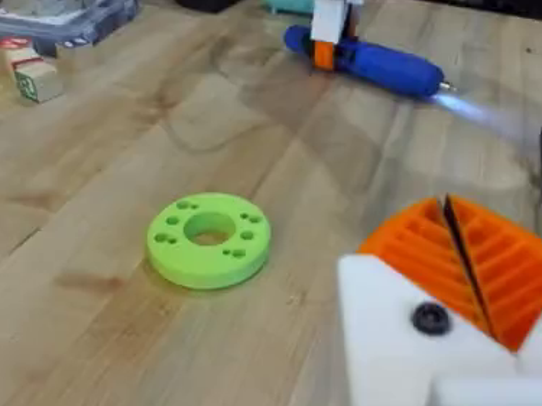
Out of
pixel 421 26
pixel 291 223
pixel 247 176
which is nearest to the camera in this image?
pixel 291 223

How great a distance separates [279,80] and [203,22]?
20.8 centimetres

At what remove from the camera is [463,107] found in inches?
23.15

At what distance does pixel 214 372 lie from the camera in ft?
1.050

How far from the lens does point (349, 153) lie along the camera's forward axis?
0.507m

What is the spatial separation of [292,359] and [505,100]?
442 mm

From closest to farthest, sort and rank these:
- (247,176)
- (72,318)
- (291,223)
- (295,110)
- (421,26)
(72,318) → (291,223) → (247,176) → (295,110) → (421,26)

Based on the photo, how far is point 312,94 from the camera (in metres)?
0.602

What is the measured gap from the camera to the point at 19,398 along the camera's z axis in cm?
30.7

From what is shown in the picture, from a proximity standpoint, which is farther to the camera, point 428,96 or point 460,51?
point 460,51

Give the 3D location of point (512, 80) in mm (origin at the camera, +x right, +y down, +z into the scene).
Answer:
(310, -158, 648)

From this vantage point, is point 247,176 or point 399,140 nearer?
point 247,176

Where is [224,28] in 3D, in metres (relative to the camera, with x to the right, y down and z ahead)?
(-0.065, -0.249, 0.751)

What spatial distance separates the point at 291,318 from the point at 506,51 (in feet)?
1.888

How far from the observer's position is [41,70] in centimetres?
56.0

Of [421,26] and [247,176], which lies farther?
[421,26]

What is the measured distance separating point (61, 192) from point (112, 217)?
0.185ft

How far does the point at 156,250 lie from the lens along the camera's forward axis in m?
0.371

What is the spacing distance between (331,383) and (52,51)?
52.7cm

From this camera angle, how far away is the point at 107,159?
0.490 meters

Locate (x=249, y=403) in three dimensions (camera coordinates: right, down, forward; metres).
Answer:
(-0.012, 0.114, 0.304)

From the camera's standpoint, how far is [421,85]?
23.33 inches

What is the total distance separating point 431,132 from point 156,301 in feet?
1.101
